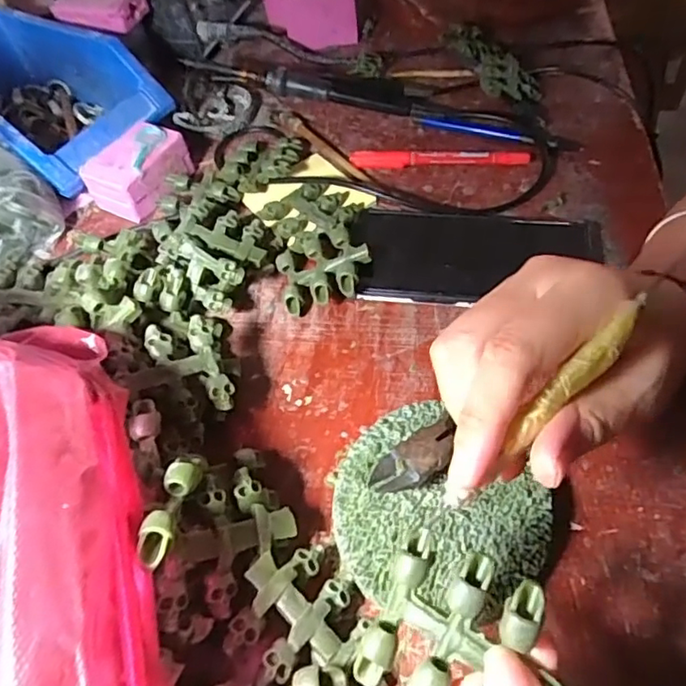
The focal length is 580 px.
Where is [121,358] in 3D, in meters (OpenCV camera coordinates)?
(-0.113, 0.007, 0.311)

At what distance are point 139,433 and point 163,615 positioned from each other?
77 mm

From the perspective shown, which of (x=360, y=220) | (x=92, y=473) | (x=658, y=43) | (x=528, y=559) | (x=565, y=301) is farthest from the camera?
(x=658, y=43)

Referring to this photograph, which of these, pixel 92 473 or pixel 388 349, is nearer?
pixel 92 473

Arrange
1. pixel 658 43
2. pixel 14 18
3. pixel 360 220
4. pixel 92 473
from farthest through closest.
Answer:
pixel 658 43, pixel 14 18, pixel 360 220, pixel 92 473

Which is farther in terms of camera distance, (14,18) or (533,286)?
(14,18)

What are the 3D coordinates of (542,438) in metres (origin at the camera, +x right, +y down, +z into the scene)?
(0.068, 0.032, 0.195)

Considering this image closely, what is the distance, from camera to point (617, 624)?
265 millimetres

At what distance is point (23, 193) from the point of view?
40.8cm

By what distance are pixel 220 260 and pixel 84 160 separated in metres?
0.168

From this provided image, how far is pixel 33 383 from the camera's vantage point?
9.54 inches

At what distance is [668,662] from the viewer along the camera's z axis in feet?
0.836

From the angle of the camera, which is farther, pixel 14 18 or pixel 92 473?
pixel 14 18

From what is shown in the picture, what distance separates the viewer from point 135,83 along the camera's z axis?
1.533 feet

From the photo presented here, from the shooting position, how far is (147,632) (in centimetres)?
22.4

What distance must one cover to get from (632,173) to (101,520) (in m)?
0.416

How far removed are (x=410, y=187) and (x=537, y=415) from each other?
0.284 meters

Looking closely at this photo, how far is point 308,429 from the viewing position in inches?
13.30

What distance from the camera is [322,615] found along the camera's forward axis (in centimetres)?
26.3

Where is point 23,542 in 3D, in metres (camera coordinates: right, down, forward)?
(-0.102, 0.063, 0.203)

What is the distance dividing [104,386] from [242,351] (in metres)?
0.115

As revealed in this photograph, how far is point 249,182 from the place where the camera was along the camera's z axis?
432 millimetres

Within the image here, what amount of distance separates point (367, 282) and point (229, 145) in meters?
0.208
